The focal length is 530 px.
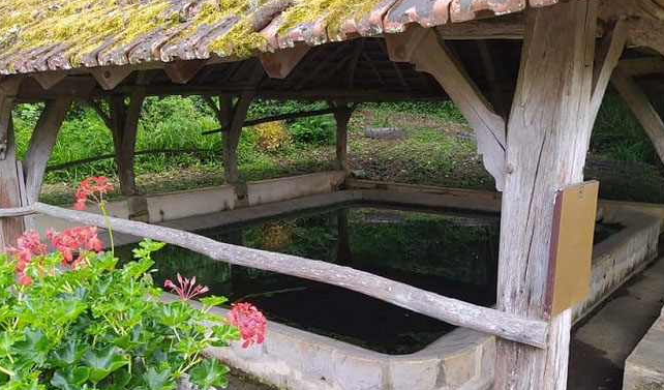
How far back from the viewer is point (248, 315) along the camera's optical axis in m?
1.50

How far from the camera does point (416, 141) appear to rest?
1291 centimetres

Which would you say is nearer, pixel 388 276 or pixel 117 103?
pixel 388 276

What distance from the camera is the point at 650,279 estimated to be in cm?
542

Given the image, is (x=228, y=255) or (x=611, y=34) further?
(x=228, y=255)

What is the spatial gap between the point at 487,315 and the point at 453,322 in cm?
13

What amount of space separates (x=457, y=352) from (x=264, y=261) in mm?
1283

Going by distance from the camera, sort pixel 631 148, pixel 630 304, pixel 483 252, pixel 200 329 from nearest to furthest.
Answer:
pixel 200 329
pixel 630 304
pixel 483 252
pixel 631 148

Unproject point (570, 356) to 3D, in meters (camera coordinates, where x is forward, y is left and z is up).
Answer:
(3.69, -1.71, -1.16)

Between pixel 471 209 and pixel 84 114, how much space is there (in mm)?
8162

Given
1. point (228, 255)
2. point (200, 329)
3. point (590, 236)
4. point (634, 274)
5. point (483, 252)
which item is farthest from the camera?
point (483, 252)

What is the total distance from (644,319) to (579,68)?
357 cm

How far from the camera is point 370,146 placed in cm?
1281

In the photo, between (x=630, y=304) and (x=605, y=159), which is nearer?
(x=630, y=304)

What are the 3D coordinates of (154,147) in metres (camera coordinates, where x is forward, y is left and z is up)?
(10.20, 3.38, 0.91)

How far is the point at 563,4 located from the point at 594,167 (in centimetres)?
1000

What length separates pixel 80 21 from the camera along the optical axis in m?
3.28

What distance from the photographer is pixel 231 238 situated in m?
7.33

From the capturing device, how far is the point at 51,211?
399 centimetres

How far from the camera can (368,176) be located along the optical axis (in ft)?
34.8

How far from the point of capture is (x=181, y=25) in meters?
2.48

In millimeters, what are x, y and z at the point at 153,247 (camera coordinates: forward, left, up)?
(1530, 512, -152)

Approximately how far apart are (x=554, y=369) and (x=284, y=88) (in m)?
6.65
